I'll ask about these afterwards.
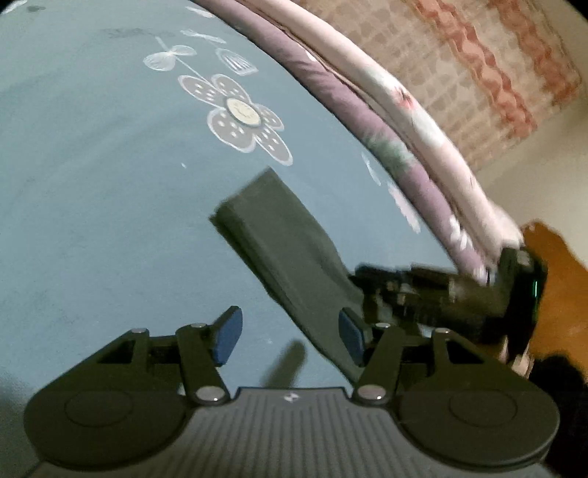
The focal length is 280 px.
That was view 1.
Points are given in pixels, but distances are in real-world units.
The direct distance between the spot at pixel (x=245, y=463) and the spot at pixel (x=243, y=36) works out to 85.7 cm.
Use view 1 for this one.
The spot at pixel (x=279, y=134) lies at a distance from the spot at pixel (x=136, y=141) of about 22.1 cm.
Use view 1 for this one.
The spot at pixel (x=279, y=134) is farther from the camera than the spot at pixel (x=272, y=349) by 18.7 cm.
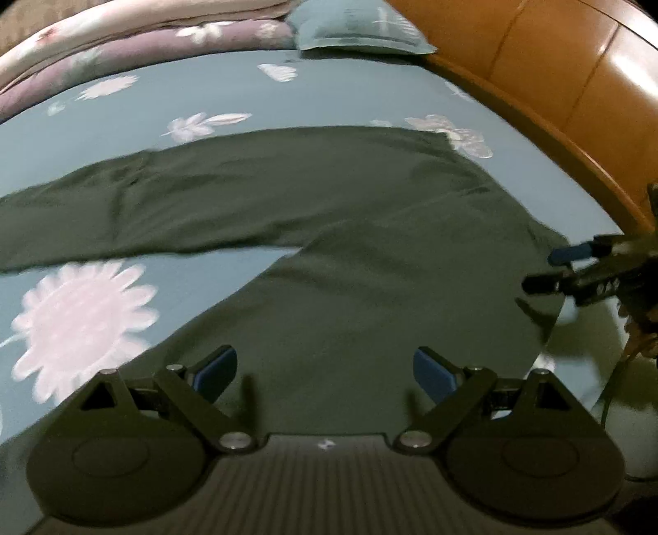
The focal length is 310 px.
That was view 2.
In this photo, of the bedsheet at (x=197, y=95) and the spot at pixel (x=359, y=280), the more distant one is the bedsheet at (x=197, y=95).
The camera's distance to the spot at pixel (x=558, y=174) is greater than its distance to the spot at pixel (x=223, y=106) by 9.9 cm.
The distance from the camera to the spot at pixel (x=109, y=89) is 43.7 cm.
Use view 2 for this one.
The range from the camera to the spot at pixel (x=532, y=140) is 56.8 cm.
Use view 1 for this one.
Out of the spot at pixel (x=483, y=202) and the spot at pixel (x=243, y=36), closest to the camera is the spot at pixel (x=243, y=36).
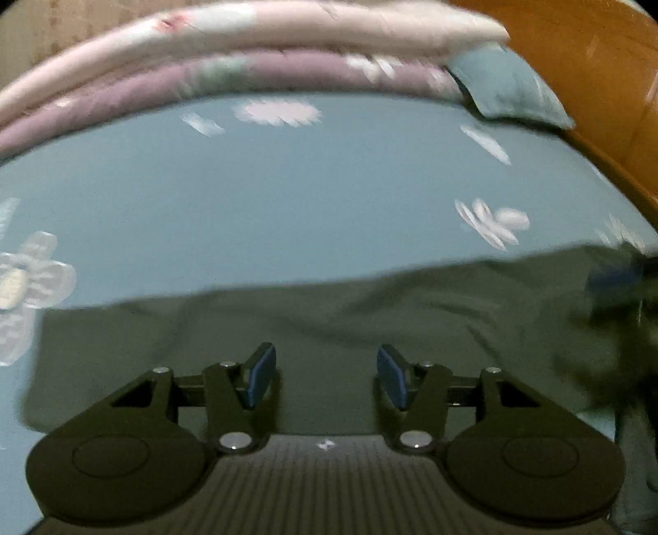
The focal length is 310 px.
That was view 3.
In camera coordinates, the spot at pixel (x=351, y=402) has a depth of 16.5 cm.
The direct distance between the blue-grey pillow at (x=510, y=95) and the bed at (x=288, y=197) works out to 67.7 cm.
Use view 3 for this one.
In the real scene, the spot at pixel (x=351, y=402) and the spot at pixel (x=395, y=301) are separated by 8.1 cm, point to point.
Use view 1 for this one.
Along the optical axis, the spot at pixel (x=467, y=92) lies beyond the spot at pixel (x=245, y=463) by 156.6 cm.
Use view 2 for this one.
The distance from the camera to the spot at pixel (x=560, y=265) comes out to 27.6 cm.
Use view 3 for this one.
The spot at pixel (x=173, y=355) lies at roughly 16.8 cm from the camera.
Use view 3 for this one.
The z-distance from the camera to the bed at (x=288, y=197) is 29.5 cm.
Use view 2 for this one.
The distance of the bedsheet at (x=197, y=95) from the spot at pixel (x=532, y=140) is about 73.6 cm.
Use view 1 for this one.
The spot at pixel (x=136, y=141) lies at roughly 17.3 cm from the camera.
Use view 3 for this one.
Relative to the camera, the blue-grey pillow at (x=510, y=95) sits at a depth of 56.0 cm.
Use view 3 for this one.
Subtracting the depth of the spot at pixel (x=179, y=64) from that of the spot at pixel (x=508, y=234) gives -14.8 cm.
